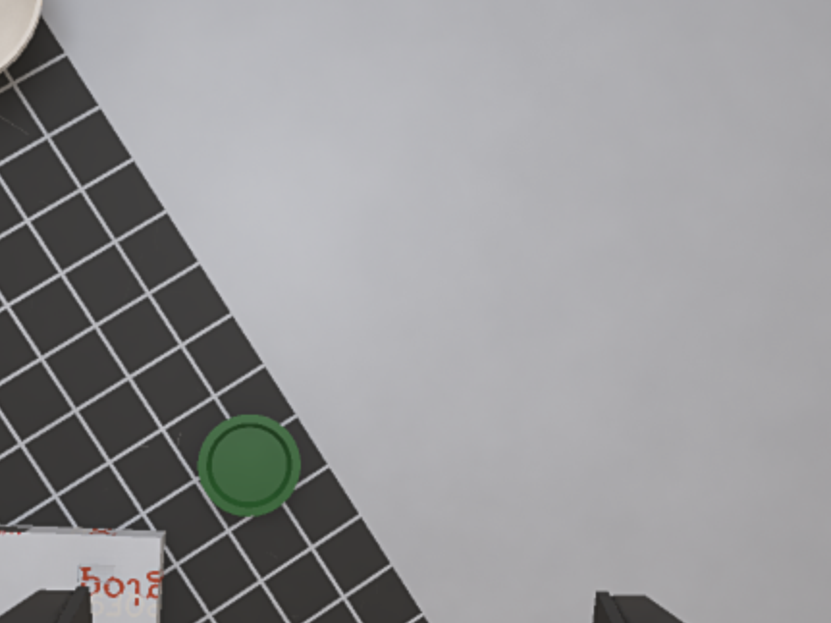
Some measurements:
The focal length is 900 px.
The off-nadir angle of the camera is 13°.
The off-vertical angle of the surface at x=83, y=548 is 90°.
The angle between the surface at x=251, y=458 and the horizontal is 0°.
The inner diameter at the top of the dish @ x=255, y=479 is 4cm.
